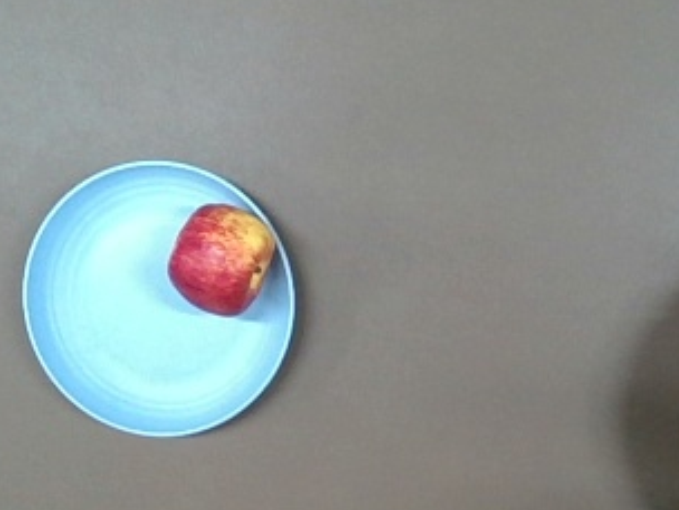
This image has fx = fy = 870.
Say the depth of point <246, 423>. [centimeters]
64.9 cm
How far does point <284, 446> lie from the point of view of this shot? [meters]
0.648 m
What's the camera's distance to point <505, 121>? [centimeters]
63.7 cm
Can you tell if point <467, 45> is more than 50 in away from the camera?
No
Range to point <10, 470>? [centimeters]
65.9 cm
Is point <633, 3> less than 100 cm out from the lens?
Yes
